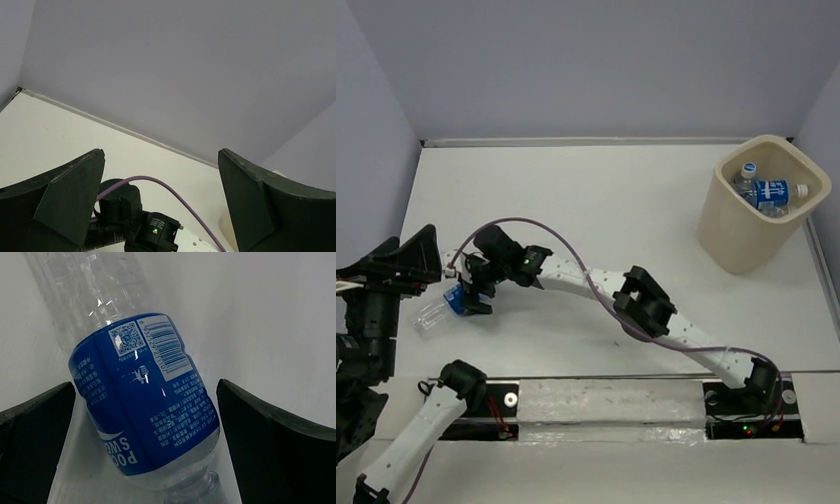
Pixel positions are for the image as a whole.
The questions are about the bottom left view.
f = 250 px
The separation between the fingertips and the bottle @ column 140, row 403 measures 4.1 cm.
